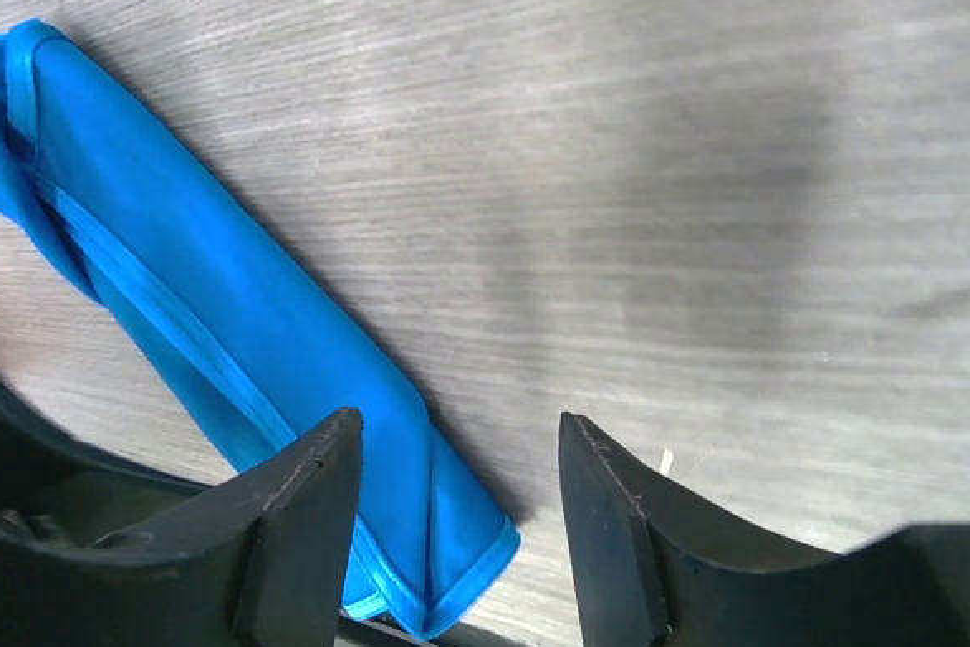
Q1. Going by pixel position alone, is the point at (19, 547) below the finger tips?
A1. Yes.

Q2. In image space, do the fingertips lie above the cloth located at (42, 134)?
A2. No.

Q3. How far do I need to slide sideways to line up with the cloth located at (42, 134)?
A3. My estimate is 15.5 centimeters left.

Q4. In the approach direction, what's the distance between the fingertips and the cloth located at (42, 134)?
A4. The cloth located at (42, 134): 13.0 centimeters.

